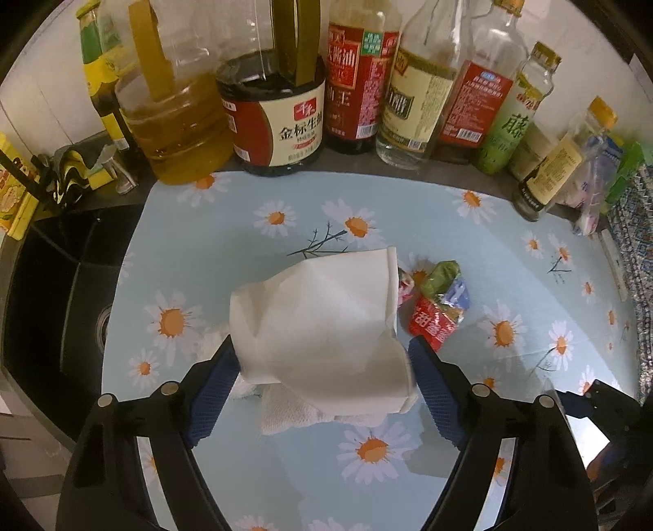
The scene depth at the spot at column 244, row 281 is 8.1 inches.
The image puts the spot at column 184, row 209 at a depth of 9.0 inches.
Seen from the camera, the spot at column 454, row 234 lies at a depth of 9.2 inches.
